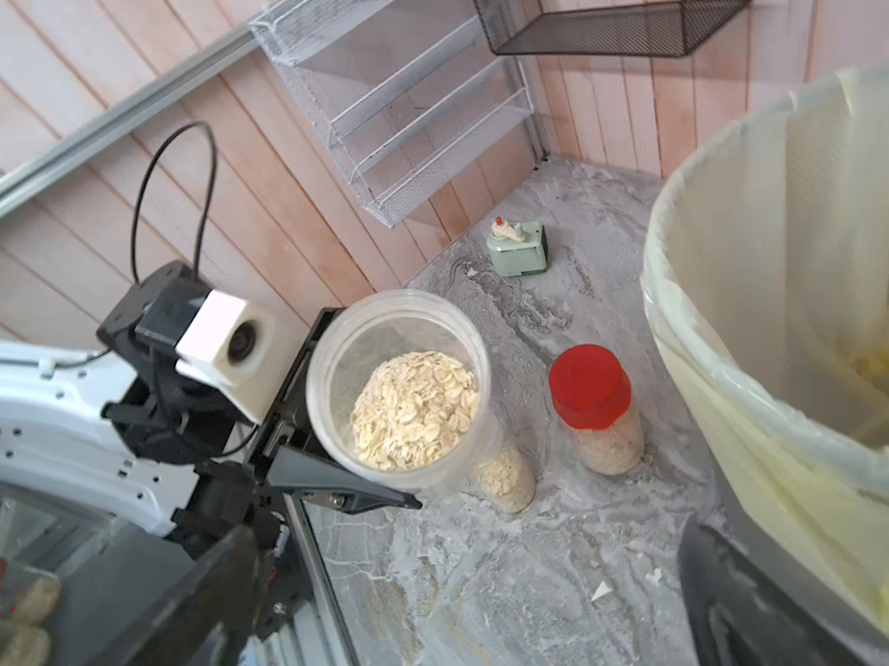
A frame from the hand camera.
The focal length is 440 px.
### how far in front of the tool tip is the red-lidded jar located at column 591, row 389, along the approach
0.249 meters

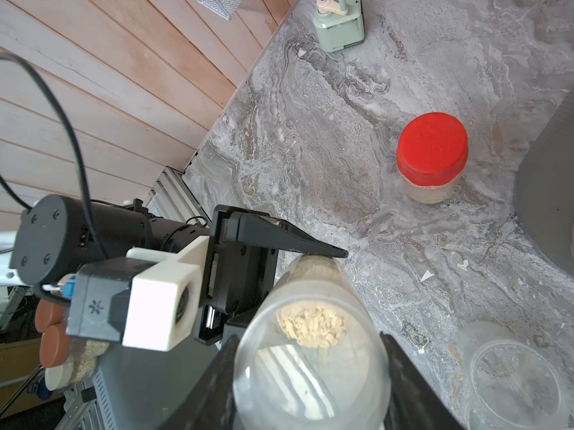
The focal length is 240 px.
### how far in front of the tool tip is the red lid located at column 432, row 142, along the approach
0.191 meters

